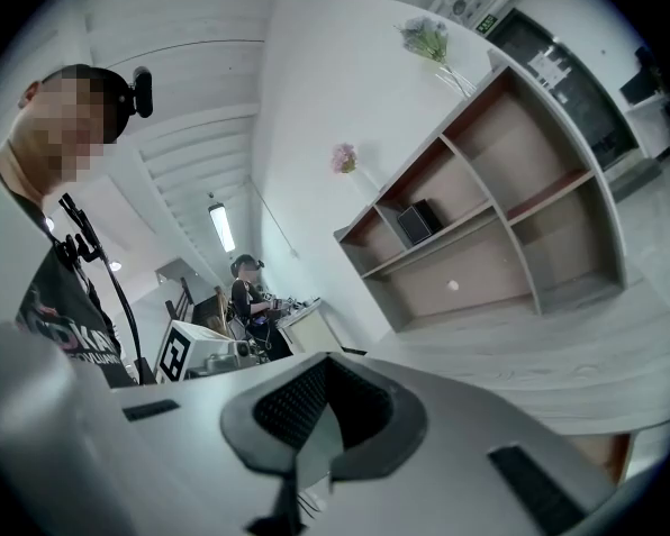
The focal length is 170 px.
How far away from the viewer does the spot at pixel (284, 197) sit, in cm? about 114.7 cm
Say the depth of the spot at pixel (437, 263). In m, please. about 0.520 m
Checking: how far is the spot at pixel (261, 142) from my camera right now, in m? about 1.068 m
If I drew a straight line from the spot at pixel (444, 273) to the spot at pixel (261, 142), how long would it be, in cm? about 144.0 cm
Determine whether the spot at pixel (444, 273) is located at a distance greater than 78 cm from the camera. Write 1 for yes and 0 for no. 0
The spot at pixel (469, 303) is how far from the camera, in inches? about 18.8 in
